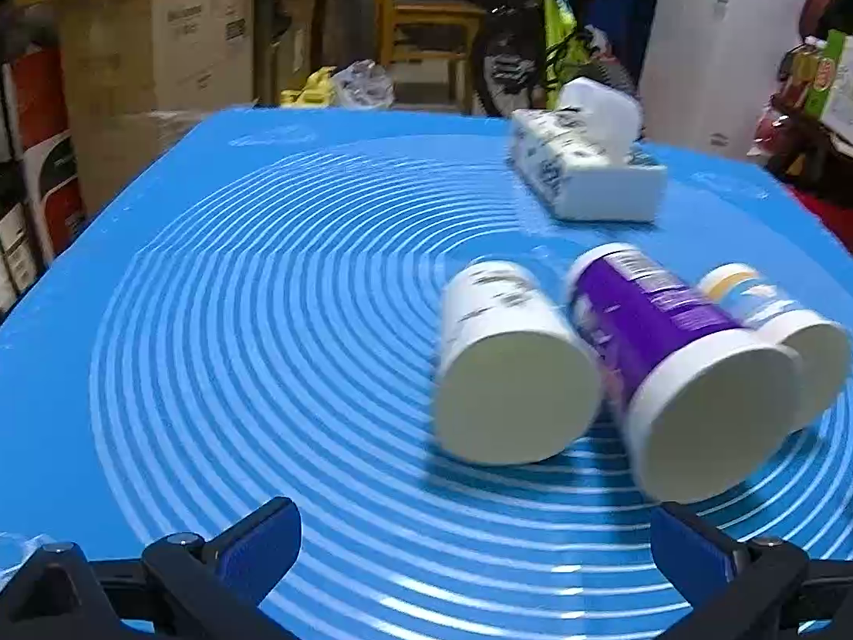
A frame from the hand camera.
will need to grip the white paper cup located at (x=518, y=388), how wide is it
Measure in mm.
61mm

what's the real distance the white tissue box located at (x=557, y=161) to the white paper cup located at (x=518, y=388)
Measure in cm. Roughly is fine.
26cm

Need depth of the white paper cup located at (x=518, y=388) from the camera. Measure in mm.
218mm

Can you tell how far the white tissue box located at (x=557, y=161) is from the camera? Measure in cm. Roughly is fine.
41cm

